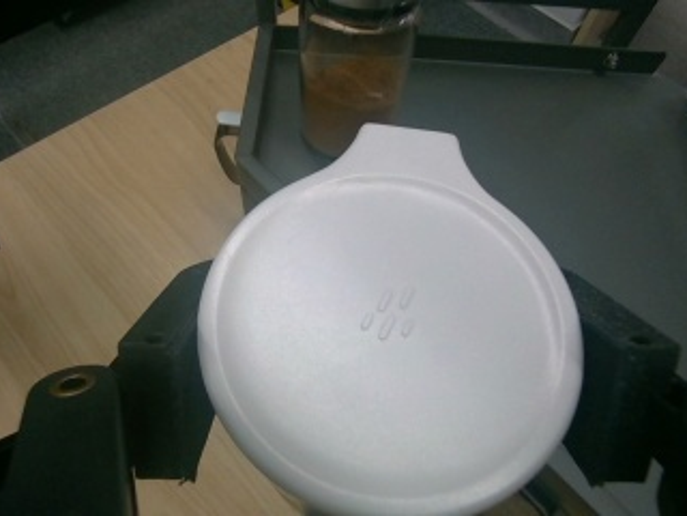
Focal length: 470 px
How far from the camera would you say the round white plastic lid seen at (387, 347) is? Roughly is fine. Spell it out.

Eight centimetres

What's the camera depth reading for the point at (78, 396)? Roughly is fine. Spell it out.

Six centimetres

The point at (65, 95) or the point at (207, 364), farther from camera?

The point at (65, 95)

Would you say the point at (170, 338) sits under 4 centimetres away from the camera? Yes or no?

No

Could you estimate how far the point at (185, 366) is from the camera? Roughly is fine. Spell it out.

Seven centimetres

